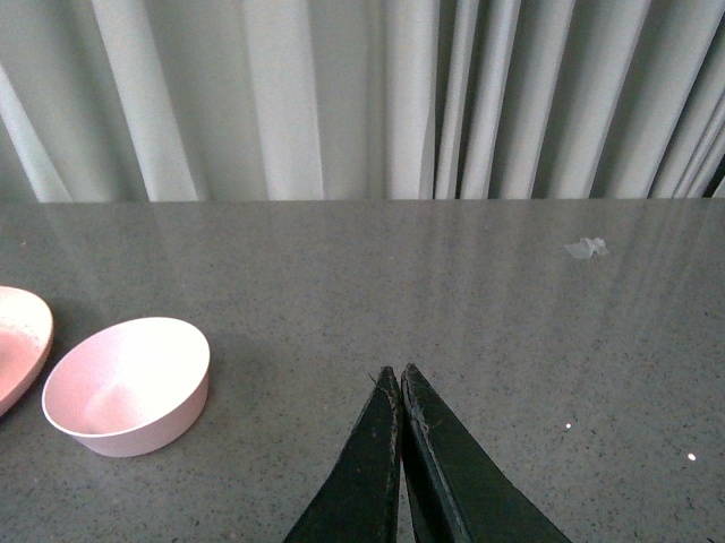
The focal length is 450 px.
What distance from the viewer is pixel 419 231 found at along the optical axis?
2.058 ft

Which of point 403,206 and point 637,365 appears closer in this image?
point 637,365

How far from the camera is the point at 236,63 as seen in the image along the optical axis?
1.968 ft

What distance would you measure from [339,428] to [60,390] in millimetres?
218

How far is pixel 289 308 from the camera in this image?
48.1 centimetres

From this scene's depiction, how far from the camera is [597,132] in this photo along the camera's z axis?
618 millimetres

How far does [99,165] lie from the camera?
0.686m

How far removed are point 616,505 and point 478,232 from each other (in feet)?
1.282

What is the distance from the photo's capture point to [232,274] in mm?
535

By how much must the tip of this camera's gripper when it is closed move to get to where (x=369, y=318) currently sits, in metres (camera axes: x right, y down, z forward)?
(-0.001, 0.021, 0.367)

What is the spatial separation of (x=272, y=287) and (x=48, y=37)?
0.444m

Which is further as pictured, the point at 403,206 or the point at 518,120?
the point at 403,206

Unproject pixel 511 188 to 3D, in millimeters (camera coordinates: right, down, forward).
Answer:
(226, -135, 686)

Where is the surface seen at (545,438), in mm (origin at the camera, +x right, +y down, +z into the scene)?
(141, 125, 346)

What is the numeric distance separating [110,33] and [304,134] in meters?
0.265

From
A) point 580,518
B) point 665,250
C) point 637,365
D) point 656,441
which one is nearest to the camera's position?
point 580,518

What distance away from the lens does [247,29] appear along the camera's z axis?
562 mm

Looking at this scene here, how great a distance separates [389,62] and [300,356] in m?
0.395

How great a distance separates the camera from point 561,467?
0.325 m

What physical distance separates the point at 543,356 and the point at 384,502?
39.7 cm

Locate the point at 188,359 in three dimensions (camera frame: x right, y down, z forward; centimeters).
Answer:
(-15.0, 7.1, 38.8)

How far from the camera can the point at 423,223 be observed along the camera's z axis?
647 mm

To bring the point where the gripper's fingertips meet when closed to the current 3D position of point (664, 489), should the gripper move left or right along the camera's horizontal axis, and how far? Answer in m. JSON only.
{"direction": "right", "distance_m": 0.202}

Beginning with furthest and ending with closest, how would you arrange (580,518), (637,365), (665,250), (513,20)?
(665,250), (513,20), (637,365), (580,518)

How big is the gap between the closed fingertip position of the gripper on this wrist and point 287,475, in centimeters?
25.7

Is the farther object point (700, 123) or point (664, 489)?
point (700, 123)

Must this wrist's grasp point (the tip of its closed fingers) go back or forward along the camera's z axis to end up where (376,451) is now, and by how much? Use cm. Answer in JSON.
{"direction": "back", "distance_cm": 2.9}
